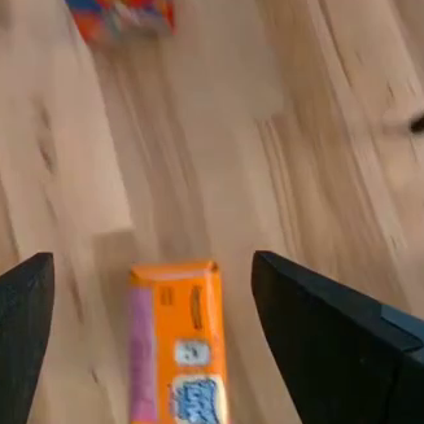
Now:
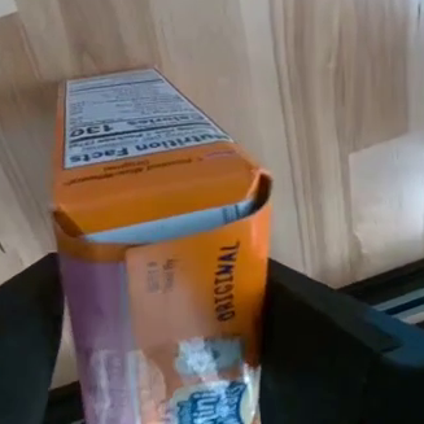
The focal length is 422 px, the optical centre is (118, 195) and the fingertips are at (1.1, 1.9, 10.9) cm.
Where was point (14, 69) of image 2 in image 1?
[126, 258]
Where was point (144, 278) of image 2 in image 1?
[159, 297]
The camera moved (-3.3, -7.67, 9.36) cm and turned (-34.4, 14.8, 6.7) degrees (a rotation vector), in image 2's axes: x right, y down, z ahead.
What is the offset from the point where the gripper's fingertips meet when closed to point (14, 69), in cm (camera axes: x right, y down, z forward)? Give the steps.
Same point in image 1: (126, 258)
Lens distortion: small
With the camera's turn undone = (126, 258) rotated by (34.4, -14.8, -6.7) degrees = (-2, -7)
Parallax in y = -7 - 69 = -76 px
Pixels from centre = -7 - 195 = -202 px
Depth = (focal length · move down - pixels from centre · move ahead) / parallax = (422 · (-7.67) - (-202) · 9.36) / (-76) = (-3236.74 - (-1890.72)) / (-76) = -1346.02 / (-76) = 17.7 cm
Right of the camera = (x - centre x) · depth / focal length = (14 - 118) · 17.7 / 422 = -4.4 cm
Down from the camera = (y - centre y) · depth / focal length = (69 - 195) · 17.7 / 422 = -5.3 cm
Offset = (right, down, depth) - fingertips = (-4.4, -5.3, 17.7) - (1.1, 1.9, 10.9) = (-5.5, -7.2, 6.8) cm
Between the fingers? no
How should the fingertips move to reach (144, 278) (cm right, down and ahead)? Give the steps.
Same point in image 1: (159, 297)
Lens distortion: small
With the camera's turn undone = (159, 297) rotated by (34.4, -14.8, -6.7) degrees = (42, 34)
Parallax in y = 34 - 278 = -244 px
Pixels from centre = 34 - 195 = -161 px
Depth = (focal length · move down - pixels from centre · move ahead) / parallax = (422 · (-7.67) - (-161) · 9.36) / (-244) = (-3236.74 - (-1506.96)) / (-244) = -1729.78 / (-244) = 7.1 cm
Right of the camera = (x - centre x) · depth / focal length = (144 - 118) · 7.1 / 422 = 0.4 cm
Down from the camera = (y - centre y) · depth / focal length = (278 - 195) · 7.1 / 422 = 1.4 cm
Offset = (right, down, depth) - fingertips = (0.4, 1.4, 7.1) - (1.1, 1.9, 10.9) = (-0.7, -0.5, -3.8) cm
Between the fingers? maybe
